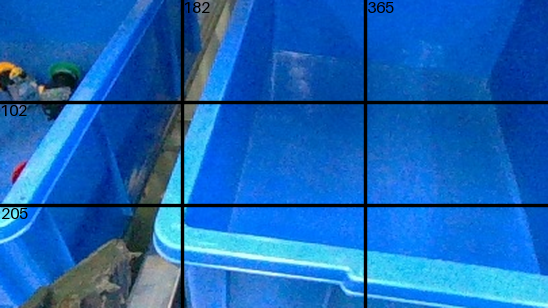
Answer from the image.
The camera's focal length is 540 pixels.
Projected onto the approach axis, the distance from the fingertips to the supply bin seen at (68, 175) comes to 0.247 metres.
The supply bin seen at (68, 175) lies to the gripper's left.
